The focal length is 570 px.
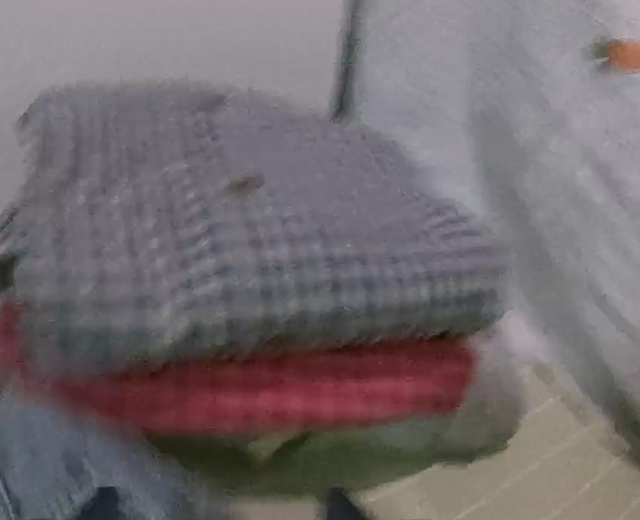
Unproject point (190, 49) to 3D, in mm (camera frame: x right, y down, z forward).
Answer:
(-104, -186, 463)

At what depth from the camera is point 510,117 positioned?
488 mm

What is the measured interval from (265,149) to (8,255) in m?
0.159

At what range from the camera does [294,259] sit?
0.881 ft

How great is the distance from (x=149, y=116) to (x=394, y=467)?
0.267 metres

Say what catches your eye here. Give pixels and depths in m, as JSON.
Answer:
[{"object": "green checked mat", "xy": [551, 499], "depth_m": 0.363}]

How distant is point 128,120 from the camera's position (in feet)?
1.048

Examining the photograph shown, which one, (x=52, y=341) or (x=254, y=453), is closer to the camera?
(x=52, y=341)

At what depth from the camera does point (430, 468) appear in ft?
1.166

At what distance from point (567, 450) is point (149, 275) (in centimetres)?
34.7

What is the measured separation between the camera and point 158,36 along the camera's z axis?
0.441 metres

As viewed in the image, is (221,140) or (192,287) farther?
(221,140)

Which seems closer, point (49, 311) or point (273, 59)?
point (49, 311)

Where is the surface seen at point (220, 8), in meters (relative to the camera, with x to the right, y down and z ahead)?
(-0.077, -0.223, 0.463)

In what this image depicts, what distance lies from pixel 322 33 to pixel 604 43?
0.265 m

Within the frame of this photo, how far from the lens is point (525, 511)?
1.138 feet

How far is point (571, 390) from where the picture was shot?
46.2 cm

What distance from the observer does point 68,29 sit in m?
0.392
